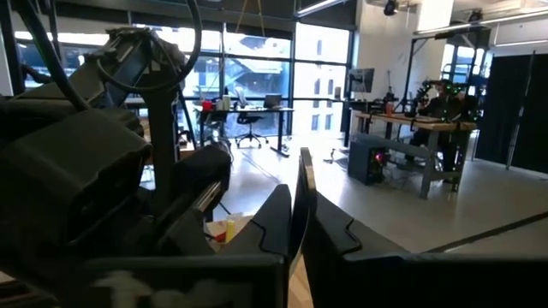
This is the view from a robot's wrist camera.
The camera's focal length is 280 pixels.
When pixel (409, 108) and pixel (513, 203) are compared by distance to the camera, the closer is pixel (513, 203).
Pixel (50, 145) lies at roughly 0.4 ft from the camera.
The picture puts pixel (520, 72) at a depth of 12.2 ft.
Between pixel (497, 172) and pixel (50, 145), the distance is 16.7 ft.
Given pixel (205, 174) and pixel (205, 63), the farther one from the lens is pixel (205, 63).
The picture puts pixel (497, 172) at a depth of 13.0 ft.
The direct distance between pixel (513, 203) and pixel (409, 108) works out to 5.1 ft.
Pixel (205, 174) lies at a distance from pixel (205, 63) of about 14.6 ft.
